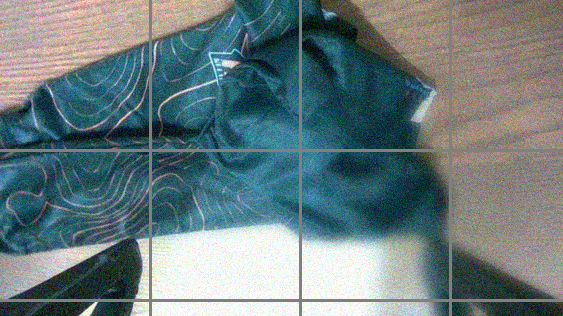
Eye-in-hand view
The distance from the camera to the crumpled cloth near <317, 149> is 21.2 cm.
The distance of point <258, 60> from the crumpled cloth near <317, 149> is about 7.6 cm.
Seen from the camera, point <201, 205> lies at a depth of 28.1 cm.
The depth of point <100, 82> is 26.7 cm.
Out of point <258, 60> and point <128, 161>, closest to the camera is point <258, 60>.
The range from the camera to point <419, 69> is 21.6 cm.
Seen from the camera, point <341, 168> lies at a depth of 21.7 cm.
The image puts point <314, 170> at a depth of 22.0 cm.
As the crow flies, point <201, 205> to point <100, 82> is 15.1 cm.
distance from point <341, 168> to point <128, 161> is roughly 20.8 cm
